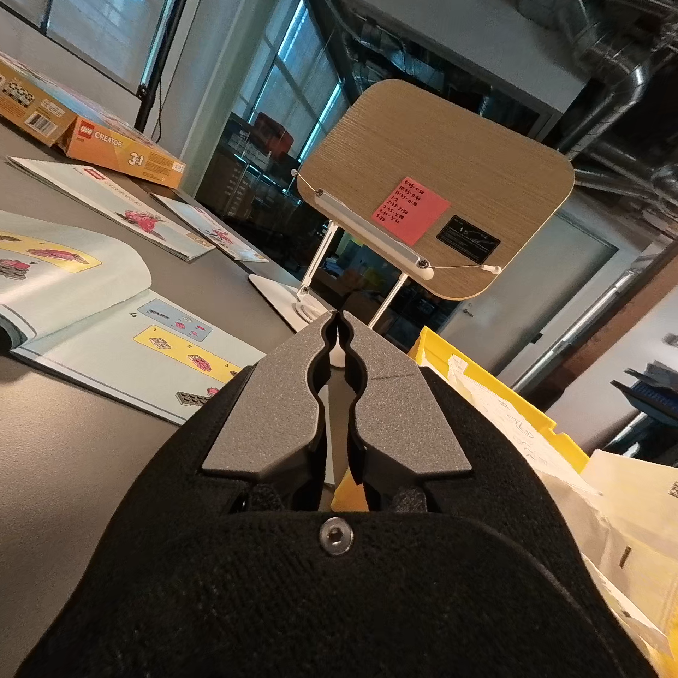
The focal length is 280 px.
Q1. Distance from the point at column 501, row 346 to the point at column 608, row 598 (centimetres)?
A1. 419.0

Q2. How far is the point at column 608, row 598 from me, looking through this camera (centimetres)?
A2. 10.8

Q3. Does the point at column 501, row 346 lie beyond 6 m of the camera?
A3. Nope

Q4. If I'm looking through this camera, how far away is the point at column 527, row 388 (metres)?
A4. 2.575

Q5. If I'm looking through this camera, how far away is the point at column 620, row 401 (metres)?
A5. 3.935

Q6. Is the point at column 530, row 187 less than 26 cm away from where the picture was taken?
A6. Nope

